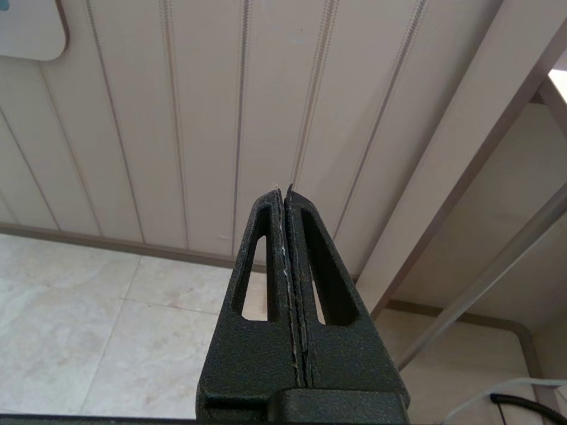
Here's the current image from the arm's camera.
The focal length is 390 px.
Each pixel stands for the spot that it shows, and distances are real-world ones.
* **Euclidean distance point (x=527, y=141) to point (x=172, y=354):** 81.4cm
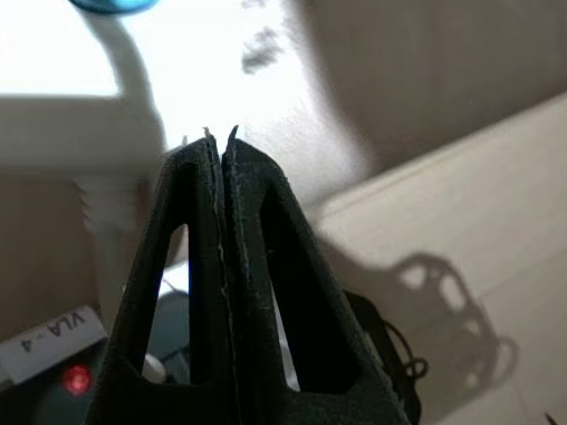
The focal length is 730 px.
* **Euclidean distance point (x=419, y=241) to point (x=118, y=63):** 87.9cm
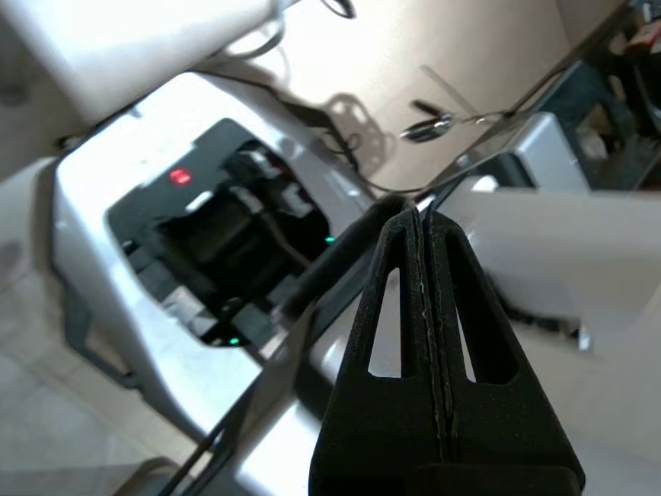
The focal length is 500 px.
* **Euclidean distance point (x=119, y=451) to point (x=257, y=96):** 78.3cm
